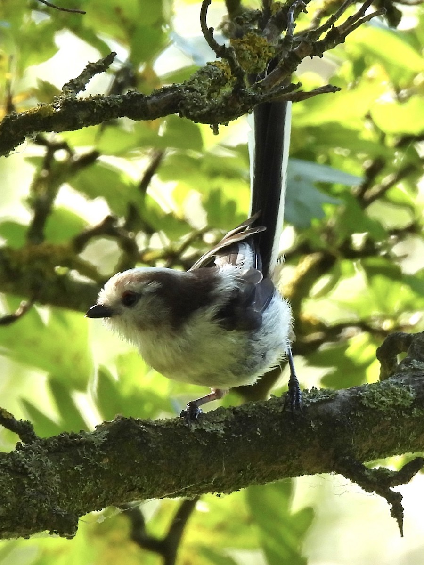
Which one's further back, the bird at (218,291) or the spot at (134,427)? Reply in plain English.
Between the bird at (218,291) and the spot at (134,427), the more distant from the lens is the bird at (218,291).

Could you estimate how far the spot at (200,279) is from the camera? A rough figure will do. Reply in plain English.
The depth of the spot at (200,279) is 12 in.

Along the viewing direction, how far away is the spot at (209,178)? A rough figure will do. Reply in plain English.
Relative to the camera, the spot at (209,178) sits at a depth of 12 in.

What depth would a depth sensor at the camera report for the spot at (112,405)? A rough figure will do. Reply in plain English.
The spot at (112,405) has a depth from the camera of 11 in.

